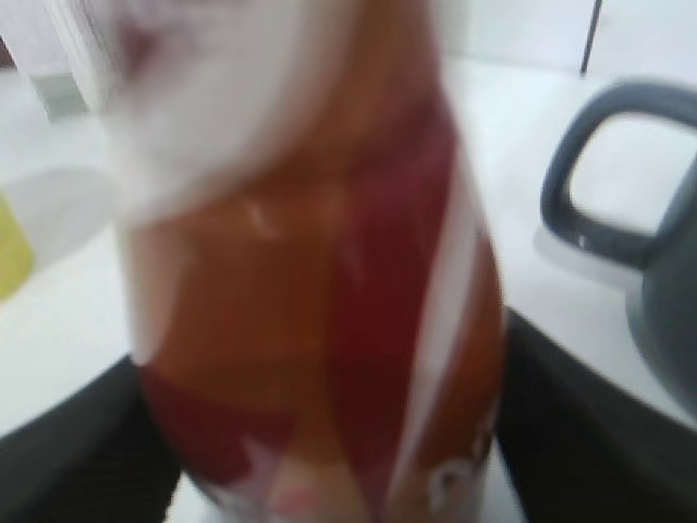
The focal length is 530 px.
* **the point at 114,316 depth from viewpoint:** 0.19 m
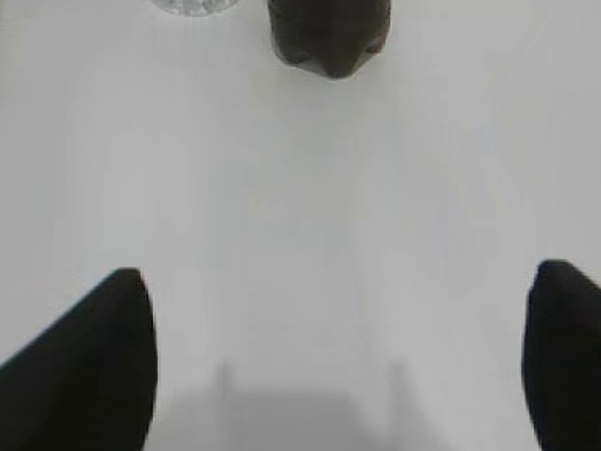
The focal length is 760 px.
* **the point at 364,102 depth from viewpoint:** 0.39 m
